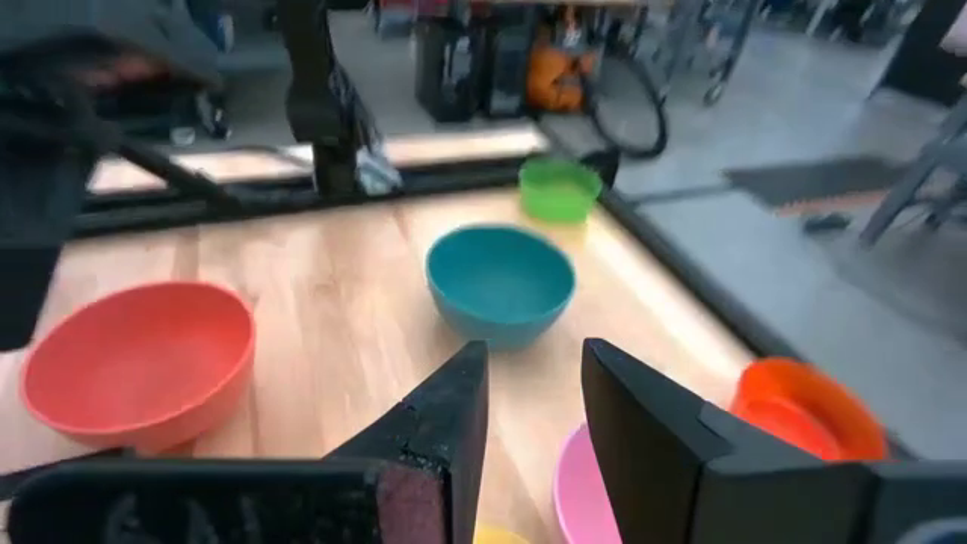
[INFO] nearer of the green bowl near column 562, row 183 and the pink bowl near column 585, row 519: pink bowl
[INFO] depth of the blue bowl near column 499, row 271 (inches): 21.2
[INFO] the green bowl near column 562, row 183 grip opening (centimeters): 11.7
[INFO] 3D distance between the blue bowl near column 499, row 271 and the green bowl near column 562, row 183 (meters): 0.247
